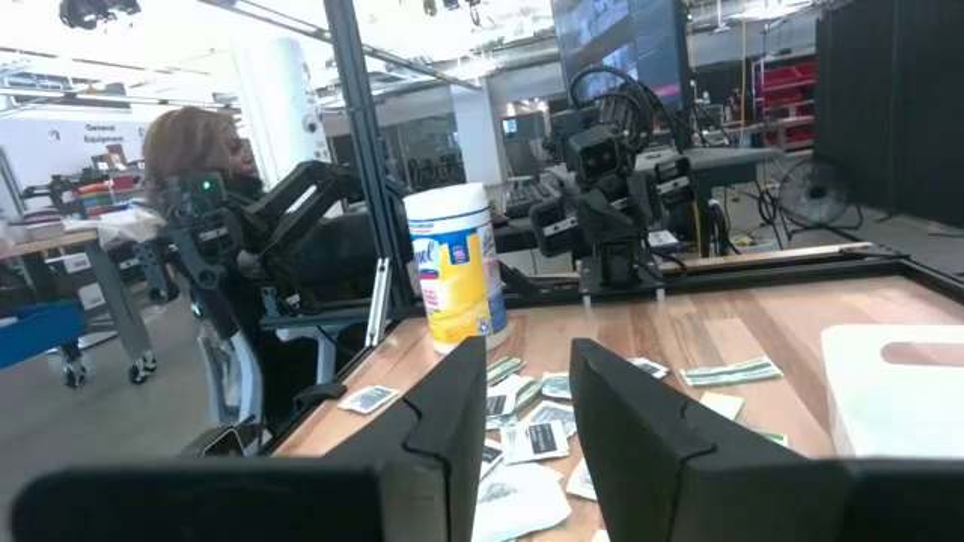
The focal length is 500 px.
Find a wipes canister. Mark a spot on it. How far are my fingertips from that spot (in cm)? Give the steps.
Where the fingertips would meet: pixel (542, 354), depth ~ 10.9 cm
Wipes canister: pixel (458, 264), depth ~ 57.6 cm
Forward = object depth - fingertip depth = 57.6 - 10.9 = 46.7 cm
Right of the fingertips ~ -5.1 cm
Down from the fingertips ~ -2.5 cm
Straight-line distance = sqrt(forward**2 + right**2 + down**2) = sqrt(46.7**2 + (-5.1)**2 + (-2.5)**2) = 47.0 cm
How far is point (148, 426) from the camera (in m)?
2.494
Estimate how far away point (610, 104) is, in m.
0.600
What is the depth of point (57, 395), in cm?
310.5
